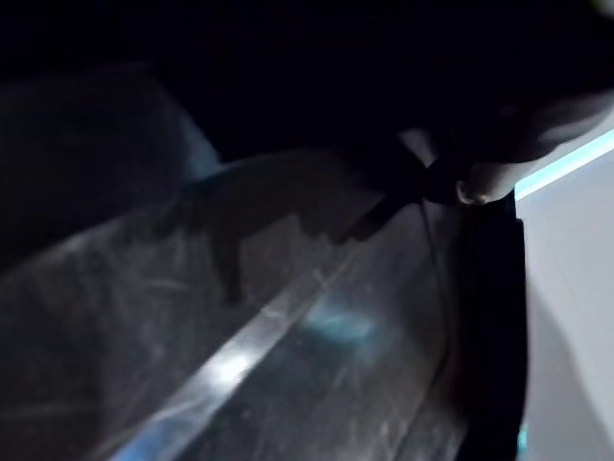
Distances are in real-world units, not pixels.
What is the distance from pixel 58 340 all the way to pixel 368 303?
0.242 ft

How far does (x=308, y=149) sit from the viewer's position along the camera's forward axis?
8.0 cm

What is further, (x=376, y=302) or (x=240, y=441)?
(x=376, y=302)

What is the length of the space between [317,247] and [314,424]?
0.043m

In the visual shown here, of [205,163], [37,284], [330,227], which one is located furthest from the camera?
[330,227]

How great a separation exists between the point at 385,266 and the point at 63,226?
8.4 centimetres

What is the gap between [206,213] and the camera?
0.202 feet

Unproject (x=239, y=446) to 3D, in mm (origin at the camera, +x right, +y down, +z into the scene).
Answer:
(-14, 38, 58)

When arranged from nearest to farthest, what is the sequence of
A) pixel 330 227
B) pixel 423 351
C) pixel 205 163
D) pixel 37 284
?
pixel 37 284
pixel 205 163
pixel 330 227
pixel 423 351

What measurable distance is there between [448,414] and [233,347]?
0.092 m

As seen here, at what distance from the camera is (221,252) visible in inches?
2.48

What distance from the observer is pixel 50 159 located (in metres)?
0.044

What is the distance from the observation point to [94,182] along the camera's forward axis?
48 mm

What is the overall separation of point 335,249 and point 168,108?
2.04 inches

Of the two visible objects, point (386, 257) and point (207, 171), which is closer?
point (207, 171)

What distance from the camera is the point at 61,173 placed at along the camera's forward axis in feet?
0.147

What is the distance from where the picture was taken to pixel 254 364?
0.207 ft

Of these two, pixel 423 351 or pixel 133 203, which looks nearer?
pixel 133 203

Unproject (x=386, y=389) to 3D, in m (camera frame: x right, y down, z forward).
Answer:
(0.022, 0.044, 0.093)

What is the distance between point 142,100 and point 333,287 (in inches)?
2.35

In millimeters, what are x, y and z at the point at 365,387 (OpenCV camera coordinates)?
(15, 40, 86)

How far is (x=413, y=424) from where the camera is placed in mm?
100

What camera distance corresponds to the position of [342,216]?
0.291 feet
